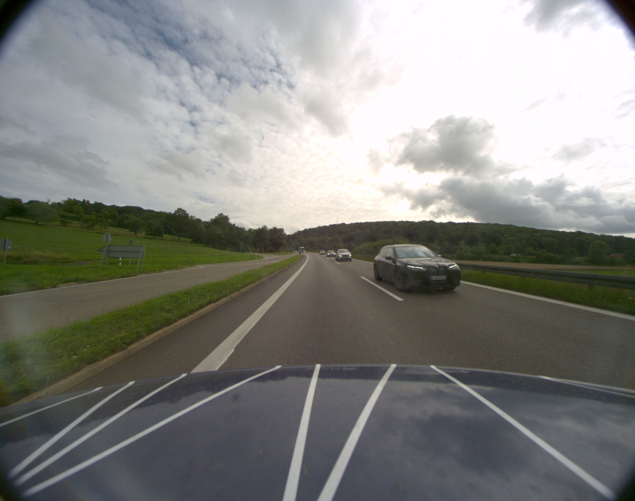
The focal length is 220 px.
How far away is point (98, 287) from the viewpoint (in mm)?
10977

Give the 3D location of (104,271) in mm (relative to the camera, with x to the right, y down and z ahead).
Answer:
(-14035, 1204, 14648)

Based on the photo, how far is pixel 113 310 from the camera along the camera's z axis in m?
6.57

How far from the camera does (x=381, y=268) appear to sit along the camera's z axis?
10.0 metres

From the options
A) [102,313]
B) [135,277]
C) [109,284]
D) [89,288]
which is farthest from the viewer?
[135,277]

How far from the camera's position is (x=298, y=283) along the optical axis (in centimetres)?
1151

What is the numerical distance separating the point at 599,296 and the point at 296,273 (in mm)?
14195

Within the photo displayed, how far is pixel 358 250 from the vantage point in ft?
144

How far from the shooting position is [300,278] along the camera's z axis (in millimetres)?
13660

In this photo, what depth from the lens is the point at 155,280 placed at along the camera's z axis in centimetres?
1321

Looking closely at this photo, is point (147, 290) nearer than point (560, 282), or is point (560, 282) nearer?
point (560, 282)

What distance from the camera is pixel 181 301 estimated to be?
246 inches

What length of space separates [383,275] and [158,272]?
53.4 feet

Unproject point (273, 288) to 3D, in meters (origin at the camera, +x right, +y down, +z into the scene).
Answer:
(-2.05, 1.61, 10.18)

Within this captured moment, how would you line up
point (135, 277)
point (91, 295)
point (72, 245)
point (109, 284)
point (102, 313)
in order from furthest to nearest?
point (72, 245), point (135, 277), point (109, 284), point (91, 295), point (102, 313)

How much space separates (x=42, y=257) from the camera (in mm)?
21902

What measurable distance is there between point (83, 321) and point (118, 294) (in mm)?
4059

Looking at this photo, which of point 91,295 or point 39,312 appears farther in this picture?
point 91,295

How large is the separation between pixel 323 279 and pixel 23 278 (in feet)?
50.0

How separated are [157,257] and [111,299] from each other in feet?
101

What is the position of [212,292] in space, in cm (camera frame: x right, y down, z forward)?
(-359, 133, 753)

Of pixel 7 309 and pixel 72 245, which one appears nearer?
pixel 7 309

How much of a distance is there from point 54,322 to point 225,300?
386cm
